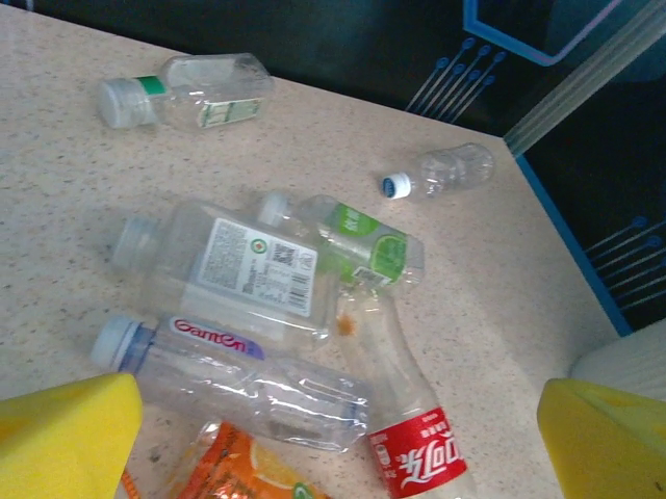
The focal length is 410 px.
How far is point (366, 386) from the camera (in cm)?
31.0
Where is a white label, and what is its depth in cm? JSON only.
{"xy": [257, 265], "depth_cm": 30.3}
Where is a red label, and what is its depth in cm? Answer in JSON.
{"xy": [417, 454], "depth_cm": 27.7}
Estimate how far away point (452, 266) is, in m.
0.496
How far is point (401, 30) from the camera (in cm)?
53.5
